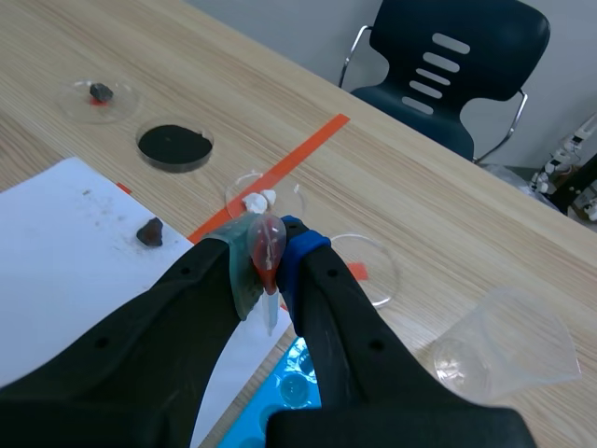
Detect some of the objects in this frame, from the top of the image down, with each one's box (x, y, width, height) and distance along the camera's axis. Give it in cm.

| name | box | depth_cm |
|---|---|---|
| dark plastic chair | [340, 0, 210, 162] | 102.9 |
| clear petri dish | [56, 78, 84, 46] | 45.1 |
| dark rock | [90, 83, 24, 20] | 44.9 |
| orange tape strip | [187, 114, 163, 130] | 47.9 |
| clear petri dish | [136, 116, 79, 57] | 43.7 |
| white paper sheet | [0, 159, 290, 288] | 32.8 |
| clear petri dish | [225, 171, 82, 47] | 43.0 |
| white stone | [260, 189, 16, 20] | 41.1 |
| white stone | [243, 193, 25, 21] | 39.7 |
| dark rock | [136, 217, 27, 30] | 34.3 |
| clear petri dish | [331, 233, 68, 75] | 39.5 |
| orange tape strip | [347, 262, 21, 19] | 38.8 |
| clear plastic cup | [432, 288, 149, 115] | 31.0 |
| blue plastic tray | [218, 338, 103, 110] | 23.5 |

